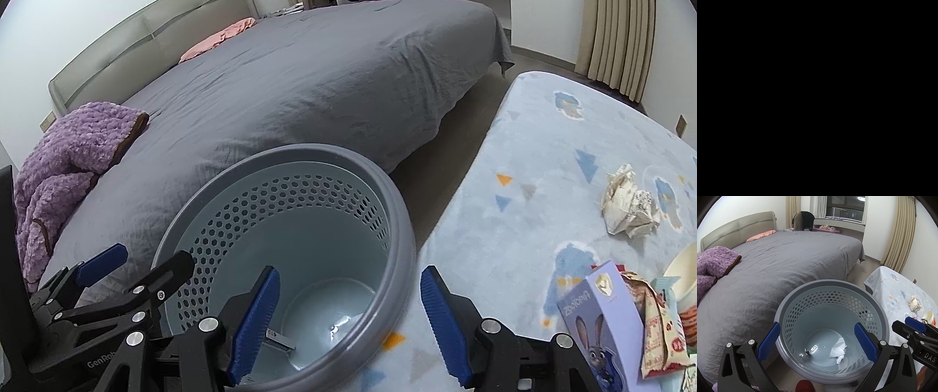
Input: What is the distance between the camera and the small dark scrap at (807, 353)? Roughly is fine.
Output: 320 mm
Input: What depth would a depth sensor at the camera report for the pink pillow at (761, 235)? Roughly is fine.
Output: 1276 mm
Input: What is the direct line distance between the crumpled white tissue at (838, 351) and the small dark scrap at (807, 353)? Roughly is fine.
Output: 129 mm
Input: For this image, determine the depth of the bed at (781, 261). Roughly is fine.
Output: 344 mm
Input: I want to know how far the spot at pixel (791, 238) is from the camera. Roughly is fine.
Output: 749 mm
